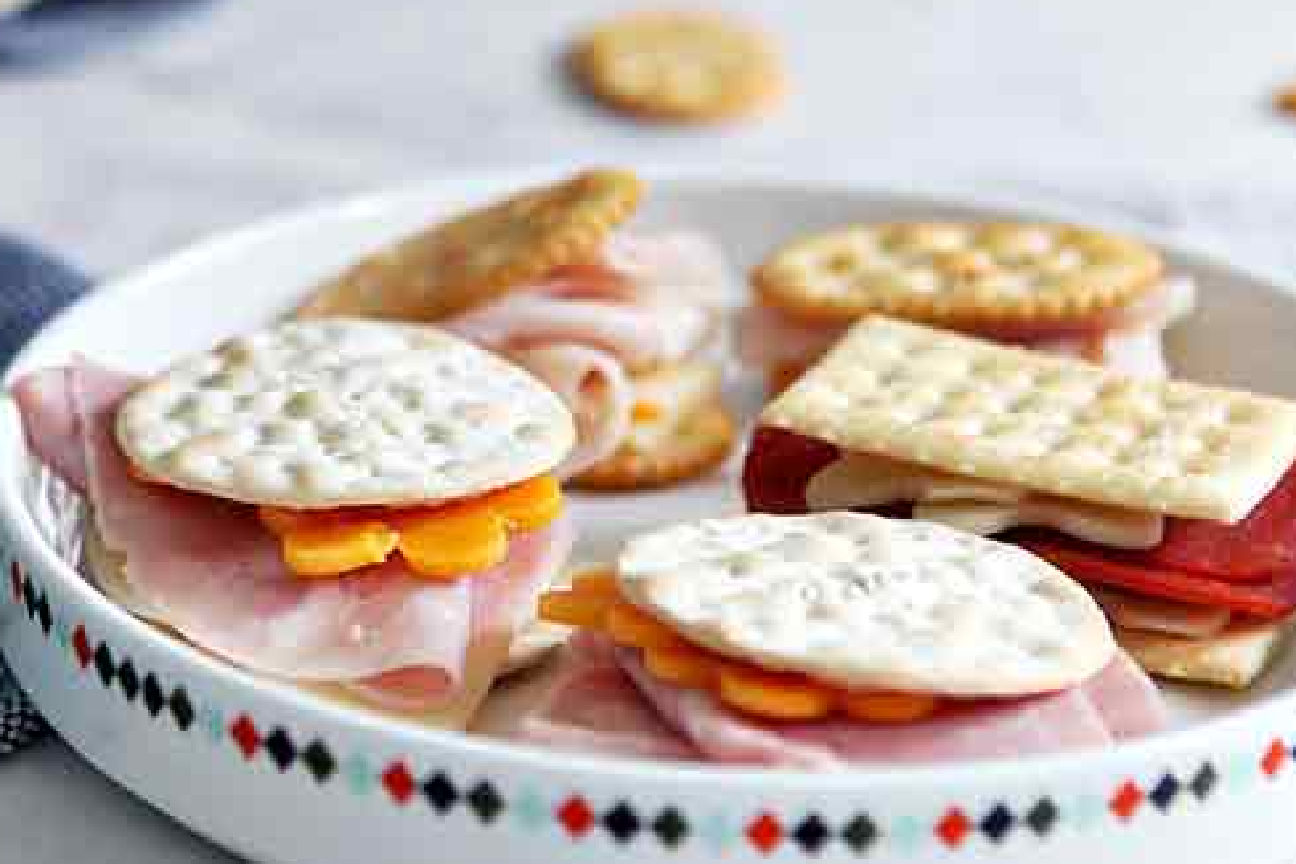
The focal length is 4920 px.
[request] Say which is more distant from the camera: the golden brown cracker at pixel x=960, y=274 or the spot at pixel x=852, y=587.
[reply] golden brown cracker at pixel x=960, y=274
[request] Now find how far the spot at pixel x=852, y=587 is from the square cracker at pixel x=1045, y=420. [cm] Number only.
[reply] 4.8
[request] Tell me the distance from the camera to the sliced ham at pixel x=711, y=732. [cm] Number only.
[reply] 54.2
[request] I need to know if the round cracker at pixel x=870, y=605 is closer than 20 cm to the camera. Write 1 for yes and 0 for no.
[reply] 0
